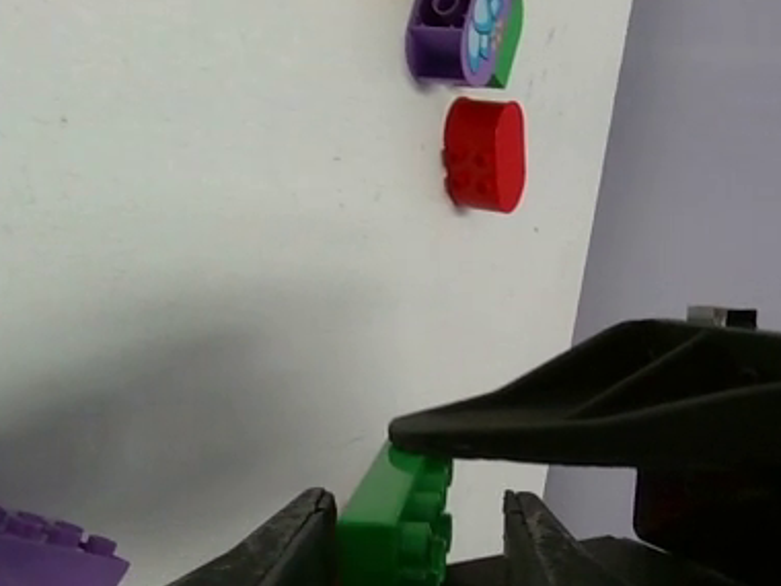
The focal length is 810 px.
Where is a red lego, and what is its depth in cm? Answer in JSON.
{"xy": [484, 130], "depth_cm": 43.6}
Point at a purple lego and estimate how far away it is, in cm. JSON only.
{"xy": [13, 558], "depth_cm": 22.6}
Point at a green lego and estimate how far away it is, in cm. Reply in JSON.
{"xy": [395, 527], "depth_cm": 13.0}
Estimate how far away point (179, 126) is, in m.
0.279
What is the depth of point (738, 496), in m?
0.192
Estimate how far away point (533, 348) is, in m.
0.657
